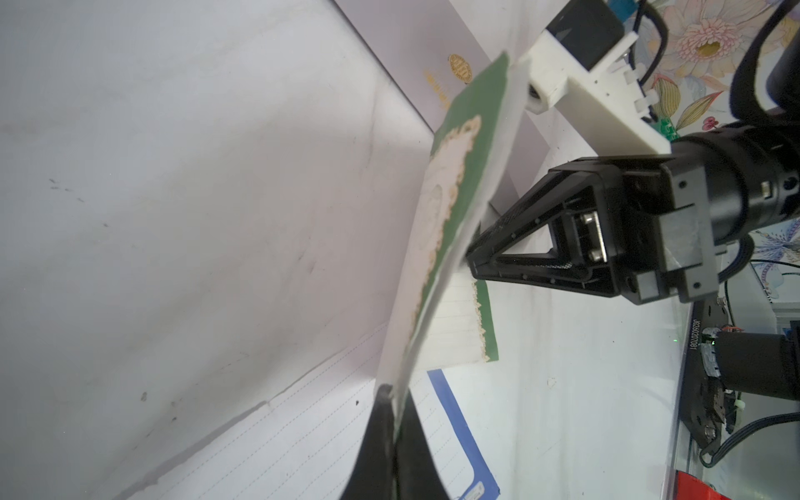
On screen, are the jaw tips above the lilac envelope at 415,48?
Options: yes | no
no

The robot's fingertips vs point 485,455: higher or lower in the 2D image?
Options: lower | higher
higher

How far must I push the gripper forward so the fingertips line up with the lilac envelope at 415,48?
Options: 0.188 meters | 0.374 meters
0.188 meters

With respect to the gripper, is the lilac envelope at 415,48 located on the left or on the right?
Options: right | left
right

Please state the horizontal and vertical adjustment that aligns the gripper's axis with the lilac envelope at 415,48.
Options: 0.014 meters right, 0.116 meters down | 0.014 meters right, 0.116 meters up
0.014 meters right, 0.116 meters up

